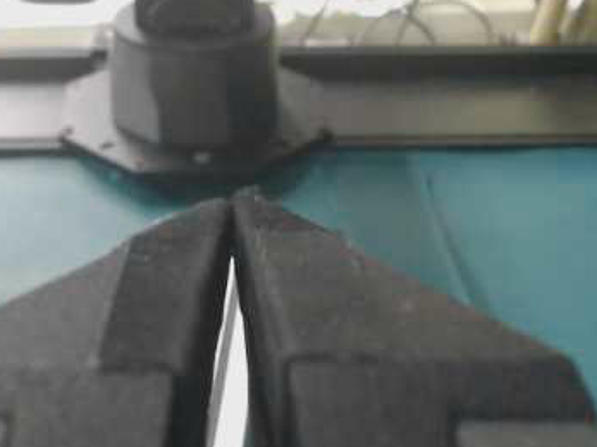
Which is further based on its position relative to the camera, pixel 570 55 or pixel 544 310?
pixel 570 55

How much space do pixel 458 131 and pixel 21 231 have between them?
0.334 m

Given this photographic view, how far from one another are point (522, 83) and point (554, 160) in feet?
0.437

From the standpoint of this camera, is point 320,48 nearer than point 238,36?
No

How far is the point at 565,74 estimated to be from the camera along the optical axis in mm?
931

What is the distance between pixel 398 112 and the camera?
863 mm

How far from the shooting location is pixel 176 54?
2.348ft

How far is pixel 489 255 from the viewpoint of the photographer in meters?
0.696

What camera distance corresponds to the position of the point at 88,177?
753 mm

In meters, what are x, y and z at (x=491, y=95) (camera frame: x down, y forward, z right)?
(-0.101, 0.896, 0.151)

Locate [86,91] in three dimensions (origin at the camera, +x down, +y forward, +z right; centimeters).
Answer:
(-10.0, 83.4, -16.0)

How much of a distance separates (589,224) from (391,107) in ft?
0.661

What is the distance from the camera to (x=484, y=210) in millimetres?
740

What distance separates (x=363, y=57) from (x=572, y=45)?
0.573 feet

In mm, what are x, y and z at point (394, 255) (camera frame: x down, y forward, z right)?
(19, 690, 58)

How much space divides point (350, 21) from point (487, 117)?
598mm

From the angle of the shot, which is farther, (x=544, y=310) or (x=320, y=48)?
(x=320, y=48)

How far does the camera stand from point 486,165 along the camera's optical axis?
79.4 centimetres

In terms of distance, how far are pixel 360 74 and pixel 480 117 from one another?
0.112 metres

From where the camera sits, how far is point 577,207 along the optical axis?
75.0cm

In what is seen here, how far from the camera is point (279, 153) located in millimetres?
767
